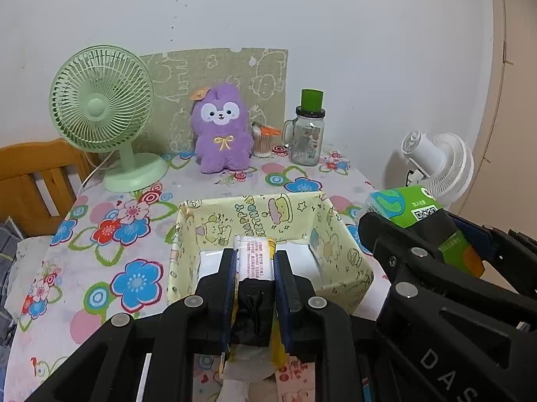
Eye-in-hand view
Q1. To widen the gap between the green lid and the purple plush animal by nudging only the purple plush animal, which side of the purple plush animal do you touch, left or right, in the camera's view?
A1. Right.

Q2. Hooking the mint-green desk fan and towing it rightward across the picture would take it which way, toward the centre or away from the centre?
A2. Toward the centre.

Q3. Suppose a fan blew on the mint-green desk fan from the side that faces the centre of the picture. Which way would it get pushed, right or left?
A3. Left.

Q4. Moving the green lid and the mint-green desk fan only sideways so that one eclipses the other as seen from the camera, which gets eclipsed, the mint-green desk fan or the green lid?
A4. The green lid.

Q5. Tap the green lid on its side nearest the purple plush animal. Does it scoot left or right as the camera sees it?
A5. Right.

